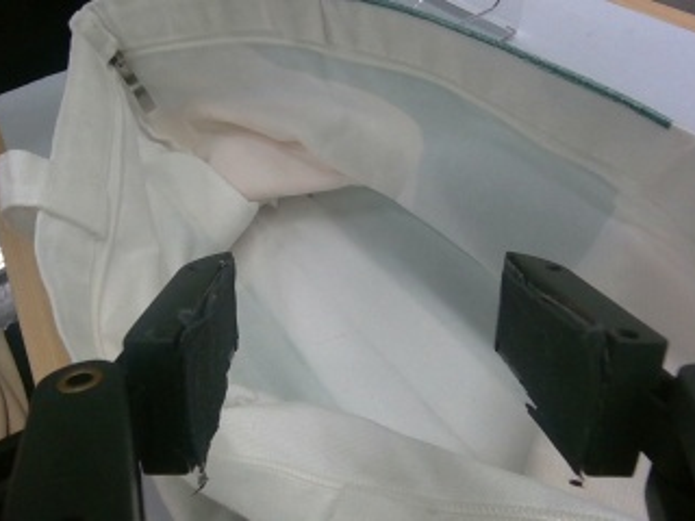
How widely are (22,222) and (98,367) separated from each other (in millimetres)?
143

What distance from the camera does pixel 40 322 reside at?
29.3 cm

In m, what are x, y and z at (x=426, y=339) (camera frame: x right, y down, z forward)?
(0.040, 0.041, 0.245)

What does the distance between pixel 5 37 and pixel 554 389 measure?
579 mm

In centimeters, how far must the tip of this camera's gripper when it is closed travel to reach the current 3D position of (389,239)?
17.3

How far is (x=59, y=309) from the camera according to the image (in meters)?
0.15

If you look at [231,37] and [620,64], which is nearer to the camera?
[231,37]

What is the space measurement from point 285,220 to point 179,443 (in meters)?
0.23

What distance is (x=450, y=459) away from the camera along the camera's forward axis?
143mm

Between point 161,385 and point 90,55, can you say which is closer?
point 161,385

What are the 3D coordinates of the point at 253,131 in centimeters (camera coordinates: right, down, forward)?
(-5.6, -7.7, 27.9)

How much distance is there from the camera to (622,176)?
16.5 centimetres

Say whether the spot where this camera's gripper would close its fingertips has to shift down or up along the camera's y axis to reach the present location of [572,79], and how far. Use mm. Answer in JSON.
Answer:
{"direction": "up", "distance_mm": 65}

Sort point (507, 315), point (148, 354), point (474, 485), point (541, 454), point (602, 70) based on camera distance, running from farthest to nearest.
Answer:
point (602, 70) > point (541, 454) > point (474, 485) > point (507, 315) > point (148, 354)

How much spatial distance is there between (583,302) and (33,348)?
314 mm

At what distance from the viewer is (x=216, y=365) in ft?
0.27

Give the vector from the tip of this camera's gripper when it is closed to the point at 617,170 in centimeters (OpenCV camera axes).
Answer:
(8.8, -3.7, 5.2)

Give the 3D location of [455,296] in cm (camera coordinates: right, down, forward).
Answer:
(5.7, 1.9, 25.7)

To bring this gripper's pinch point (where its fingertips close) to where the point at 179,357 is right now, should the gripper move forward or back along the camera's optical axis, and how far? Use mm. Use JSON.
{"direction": "back", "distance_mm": 46}

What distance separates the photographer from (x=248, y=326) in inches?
10.11

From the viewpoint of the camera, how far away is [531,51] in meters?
0.39

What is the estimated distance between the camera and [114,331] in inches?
7.01

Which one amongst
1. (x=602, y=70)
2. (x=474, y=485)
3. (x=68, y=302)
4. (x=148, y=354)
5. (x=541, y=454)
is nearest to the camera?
(x=148, y=354)

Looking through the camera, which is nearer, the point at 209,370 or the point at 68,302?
the point at 209,370

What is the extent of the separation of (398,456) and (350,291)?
0.13 metres

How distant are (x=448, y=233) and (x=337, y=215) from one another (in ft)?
0.25

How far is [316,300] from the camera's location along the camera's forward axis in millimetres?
263
